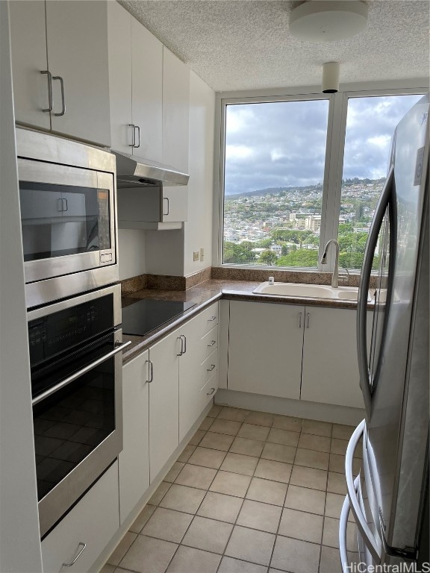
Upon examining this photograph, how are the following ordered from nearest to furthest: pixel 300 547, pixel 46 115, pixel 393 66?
pixel 46 115, pixel 300 547, pixel 393 66

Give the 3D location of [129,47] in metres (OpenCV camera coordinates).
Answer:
(-0.43, -1.19, 2.15)

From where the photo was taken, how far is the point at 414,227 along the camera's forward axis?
81 centimetres

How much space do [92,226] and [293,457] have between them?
193 centimetres

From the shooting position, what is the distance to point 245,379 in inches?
126

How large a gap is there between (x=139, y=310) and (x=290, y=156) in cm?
189

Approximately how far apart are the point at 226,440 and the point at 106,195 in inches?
74.7

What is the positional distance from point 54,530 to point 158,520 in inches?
32.1

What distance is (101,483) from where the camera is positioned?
1.66 m

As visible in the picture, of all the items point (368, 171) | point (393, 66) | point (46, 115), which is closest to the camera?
point (46, 115)

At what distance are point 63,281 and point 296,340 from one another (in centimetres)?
204

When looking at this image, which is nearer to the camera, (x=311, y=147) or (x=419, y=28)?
(x=419, y=28)

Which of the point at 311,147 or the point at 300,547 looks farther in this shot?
the point at 311,147

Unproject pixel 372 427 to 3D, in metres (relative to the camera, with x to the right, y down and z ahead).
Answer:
(0.40, 0.36, 1.11)

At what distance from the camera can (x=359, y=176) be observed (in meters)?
3.39

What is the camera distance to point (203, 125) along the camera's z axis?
333 cm

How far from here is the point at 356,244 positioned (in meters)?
3.45

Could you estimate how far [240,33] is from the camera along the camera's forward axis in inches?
90.0

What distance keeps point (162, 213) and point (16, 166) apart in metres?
1.98

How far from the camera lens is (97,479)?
1.62 meters

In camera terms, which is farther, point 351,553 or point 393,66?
point 393,66

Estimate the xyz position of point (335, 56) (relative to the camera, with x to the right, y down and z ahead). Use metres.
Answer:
(0.74, -1.40, 2.63)

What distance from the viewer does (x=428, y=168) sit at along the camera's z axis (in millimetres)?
754
